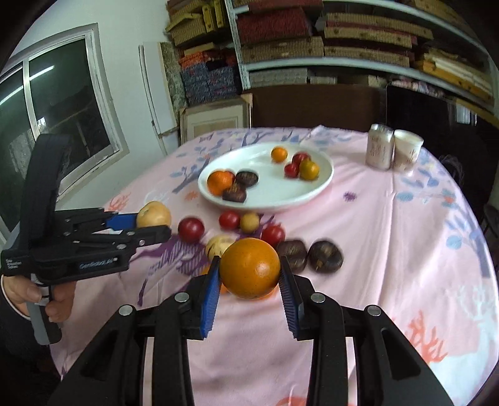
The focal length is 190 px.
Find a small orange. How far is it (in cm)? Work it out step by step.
Pixel: (250, 265)
Edge pixels: (249, 237), (249, 299)
Size in the image = 299 - 237 = 62 px
Physical size ≈ 3.6 cm
Distance from the camera = focal length · physical size / size in the image = 190 · 3.6 / 62 = 11.0 cm
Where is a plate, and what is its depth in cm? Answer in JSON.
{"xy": [274, 193], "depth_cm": 33.1}
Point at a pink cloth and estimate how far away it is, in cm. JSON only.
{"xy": [409, 237], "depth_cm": 20.3}
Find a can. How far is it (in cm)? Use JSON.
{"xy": [380, 137], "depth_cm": 31.2}
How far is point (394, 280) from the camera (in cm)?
16.7
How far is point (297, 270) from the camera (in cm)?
20.3
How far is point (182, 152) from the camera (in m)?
0.607
